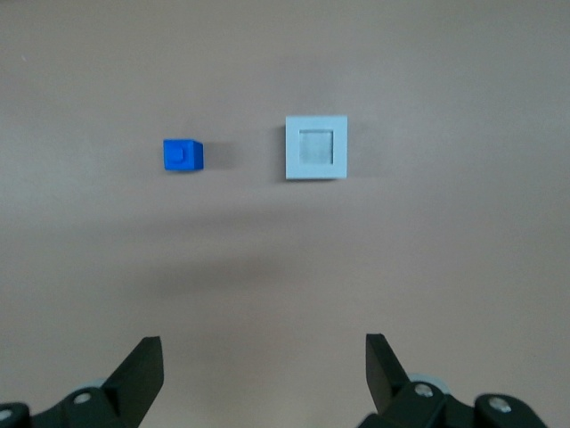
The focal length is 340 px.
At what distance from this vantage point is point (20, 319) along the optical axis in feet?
2.046

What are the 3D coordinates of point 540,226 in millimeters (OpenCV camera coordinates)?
(431, 20, 583)

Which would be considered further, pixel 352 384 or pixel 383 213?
pixel 352 384

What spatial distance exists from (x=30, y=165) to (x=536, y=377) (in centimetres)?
97.4

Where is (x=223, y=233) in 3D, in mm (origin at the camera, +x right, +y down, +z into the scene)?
(-114, 32, 597)

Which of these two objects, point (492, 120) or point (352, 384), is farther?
point (352, 384)

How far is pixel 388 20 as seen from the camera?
548 millimetres

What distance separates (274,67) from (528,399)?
0.742m

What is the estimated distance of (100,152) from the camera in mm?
584

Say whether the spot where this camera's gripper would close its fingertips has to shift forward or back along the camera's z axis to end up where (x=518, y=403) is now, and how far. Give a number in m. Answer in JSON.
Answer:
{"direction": "back", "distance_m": 0.069}

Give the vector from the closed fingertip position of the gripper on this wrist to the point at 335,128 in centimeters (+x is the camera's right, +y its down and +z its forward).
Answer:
(7.7, -17.7, 34.2)

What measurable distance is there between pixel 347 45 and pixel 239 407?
66.5 cm

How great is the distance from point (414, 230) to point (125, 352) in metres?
0.566

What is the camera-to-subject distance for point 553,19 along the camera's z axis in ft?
1.780

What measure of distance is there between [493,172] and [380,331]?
335mm

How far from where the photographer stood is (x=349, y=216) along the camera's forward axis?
58.9 centimetres

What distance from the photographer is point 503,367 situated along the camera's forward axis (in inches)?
24.23

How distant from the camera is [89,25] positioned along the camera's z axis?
558mm

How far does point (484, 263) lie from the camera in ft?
1.947

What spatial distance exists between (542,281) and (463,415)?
0.644 meters

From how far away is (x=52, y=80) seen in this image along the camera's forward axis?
571 millimetres

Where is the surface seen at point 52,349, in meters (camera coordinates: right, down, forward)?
(-0.437, 0.249, 0.630)

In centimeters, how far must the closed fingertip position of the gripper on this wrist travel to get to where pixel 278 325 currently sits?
48.2

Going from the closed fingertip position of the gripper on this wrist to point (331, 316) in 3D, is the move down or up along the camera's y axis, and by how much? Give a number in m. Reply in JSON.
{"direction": "down", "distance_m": 0.127}
